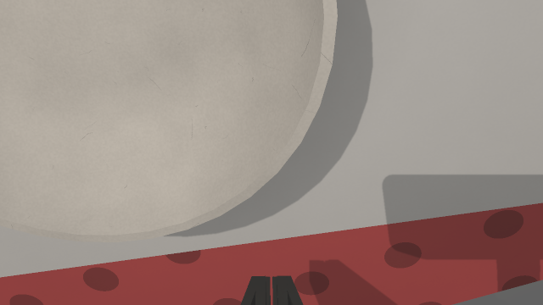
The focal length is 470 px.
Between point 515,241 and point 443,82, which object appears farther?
point 515,241

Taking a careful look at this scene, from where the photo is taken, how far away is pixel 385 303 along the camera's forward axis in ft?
0.689

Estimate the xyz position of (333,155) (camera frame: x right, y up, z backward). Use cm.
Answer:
(2.2, -0.1, -16.5)

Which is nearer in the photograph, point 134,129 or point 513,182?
point 134,129

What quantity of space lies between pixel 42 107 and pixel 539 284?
1553mm

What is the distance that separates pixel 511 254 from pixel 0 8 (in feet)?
0.660

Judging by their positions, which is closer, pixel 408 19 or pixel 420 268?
pixel 408 19

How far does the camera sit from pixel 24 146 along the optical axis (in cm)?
14.8

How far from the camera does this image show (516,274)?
0.654 feet

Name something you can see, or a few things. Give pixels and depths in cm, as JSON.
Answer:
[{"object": "bowl", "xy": [151, 109], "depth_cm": 14.9}]

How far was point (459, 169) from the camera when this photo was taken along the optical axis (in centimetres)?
16.8

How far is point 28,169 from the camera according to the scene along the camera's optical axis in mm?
148

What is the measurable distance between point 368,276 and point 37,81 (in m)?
0.146

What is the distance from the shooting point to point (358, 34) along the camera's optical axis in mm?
140

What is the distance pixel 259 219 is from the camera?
0.181m

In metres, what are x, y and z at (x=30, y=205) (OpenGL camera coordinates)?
(-0.074, -0.016, -0.145)

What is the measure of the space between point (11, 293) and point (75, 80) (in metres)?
0.117

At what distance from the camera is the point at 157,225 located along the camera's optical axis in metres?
0.143
